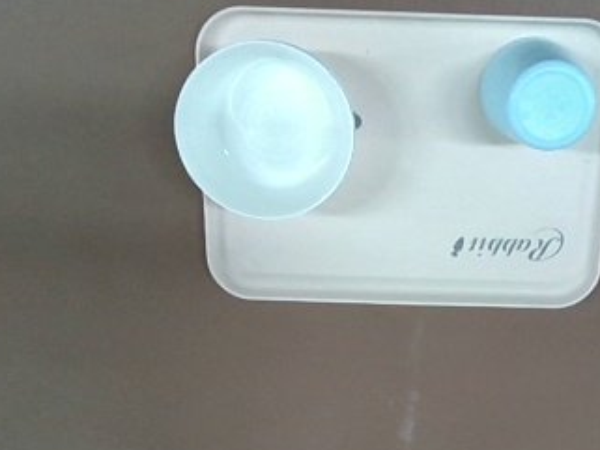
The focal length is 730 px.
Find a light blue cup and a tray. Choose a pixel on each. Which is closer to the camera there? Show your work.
Light blue cup: pixel (535, 94), depth: about 44.4 cm
Tray: pixel (447, 211), depth: about 55.7 cm
Depths: 44.4 < 55.7
Closer: light blue cup
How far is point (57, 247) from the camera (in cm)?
56.6
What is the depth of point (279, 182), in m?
0.529
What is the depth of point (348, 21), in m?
0.512
